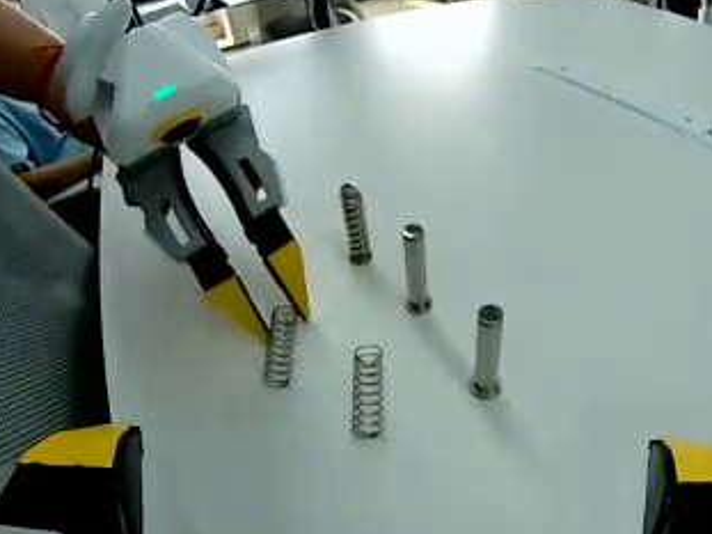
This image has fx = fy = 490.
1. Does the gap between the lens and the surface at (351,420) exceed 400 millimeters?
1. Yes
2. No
2
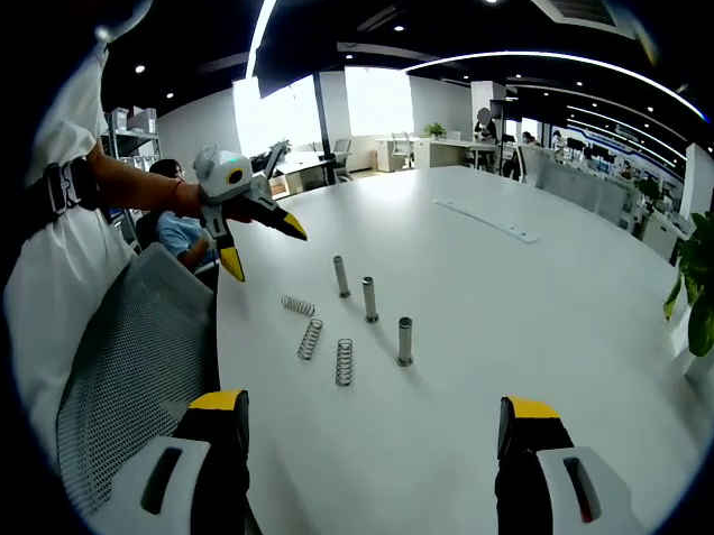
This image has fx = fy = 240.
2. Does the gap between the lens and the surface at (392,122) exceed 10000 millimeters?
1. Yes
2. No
2
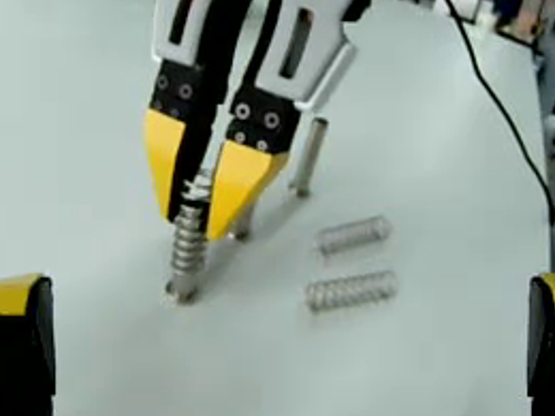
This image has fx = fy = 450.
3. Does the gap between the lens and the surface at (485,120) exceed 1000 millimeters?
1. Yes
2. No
2
